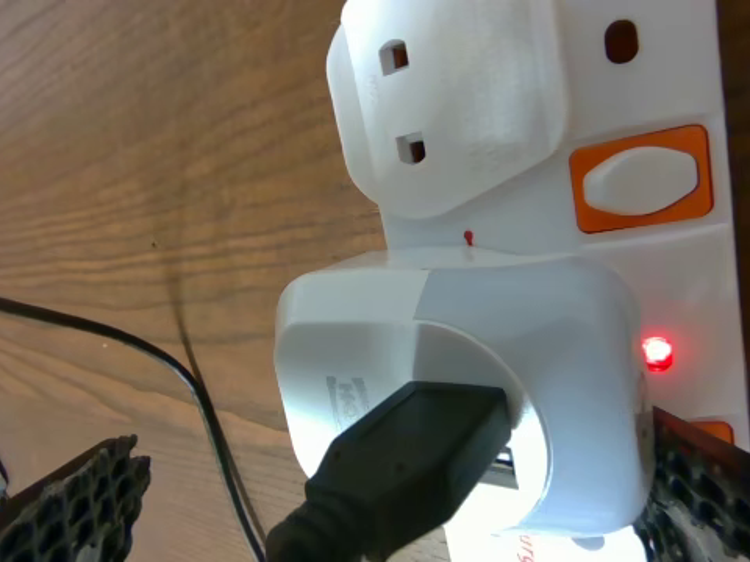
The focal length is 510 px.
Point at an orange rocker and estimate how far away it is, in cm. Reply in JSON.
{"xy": [644, 170], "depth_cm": 8.7}
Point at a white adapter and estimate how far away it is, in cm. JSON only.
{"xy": [458, 377], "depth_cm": 7.5}
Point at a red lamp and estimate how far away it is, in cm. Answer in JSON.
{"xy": [660, 352], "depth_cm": 9.2}
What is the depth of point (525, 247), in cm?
9.9
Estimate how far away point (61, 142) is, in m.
0.238
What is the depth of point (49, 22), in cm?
21.8
